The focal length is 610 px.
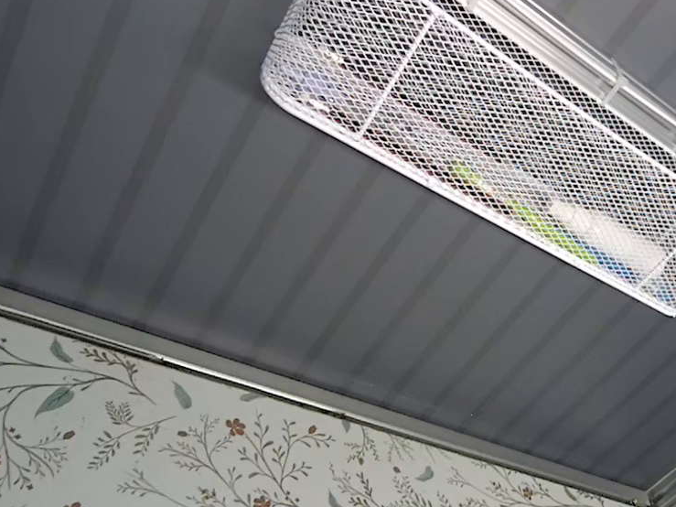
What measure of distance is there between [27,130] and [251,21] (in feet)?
0.681

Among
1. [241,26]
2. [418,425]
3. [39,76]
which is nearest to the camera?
[241,26]

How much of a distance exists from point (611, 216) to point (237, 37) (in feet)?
1.088

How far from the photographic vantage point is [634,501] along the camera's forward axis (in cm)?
85.8

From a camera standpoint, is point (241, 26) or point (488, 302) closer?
point (241, 26)

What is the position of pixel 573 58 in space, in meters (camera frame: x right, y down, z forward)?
(0.190, -0.150, 0.464)

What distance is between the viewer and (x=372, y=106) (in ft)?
1.291

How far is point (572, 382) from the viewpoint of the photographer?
0.754m

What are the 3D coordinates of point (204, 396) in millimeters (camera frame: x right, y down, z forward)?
(-118, 128, 678)

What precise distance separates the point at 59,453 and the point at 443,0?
17.98 inches

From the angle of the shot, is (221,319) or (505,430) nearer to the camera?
(221,319)

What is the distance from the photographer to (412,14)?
36.3 cm

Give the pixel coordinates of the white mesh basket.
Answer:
[493,120]

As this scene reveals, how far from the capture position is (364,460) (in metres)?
0.709

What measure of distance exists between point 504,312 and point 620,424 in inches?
11.19

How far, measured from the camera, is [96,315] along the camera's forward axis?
71.7cm

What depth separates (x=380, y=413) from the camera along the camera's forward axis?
2.499ft

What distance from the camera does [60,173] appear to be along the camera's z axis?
0.611 meters
